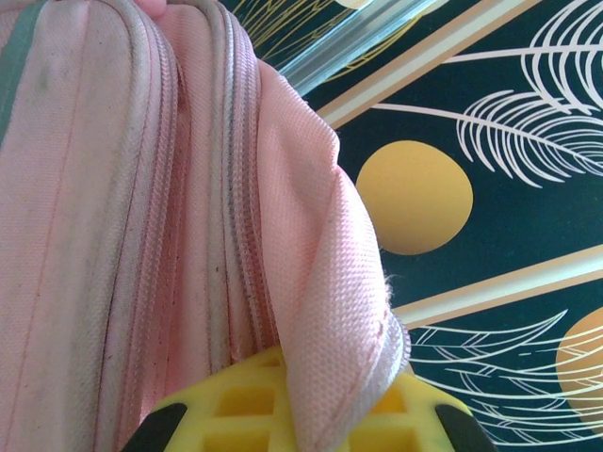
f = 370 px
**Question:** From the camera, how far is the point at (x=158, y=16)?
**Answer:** It's roughly 12.1cm from the lens.

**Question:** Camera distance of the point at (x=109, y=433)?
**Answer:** It's roughly 9.0cm from the lens.

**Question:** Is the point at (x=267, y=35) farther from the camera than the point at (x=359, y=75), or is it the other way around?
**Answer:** My answer is the point at (x=359, y=75).

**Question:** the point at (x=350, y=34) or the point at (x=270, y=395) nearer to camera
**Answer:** Pretty sure it's the point at (x=270, y=395).

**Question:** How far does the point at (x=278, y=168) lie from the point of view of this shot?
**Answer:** Around 9.2cm.

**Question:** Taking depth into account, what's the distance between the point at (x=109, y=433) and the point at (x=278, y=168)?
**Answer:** ~7.7cm

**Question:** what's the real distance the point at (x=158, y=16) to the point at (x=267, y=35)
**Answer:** Close to 40.6cm.

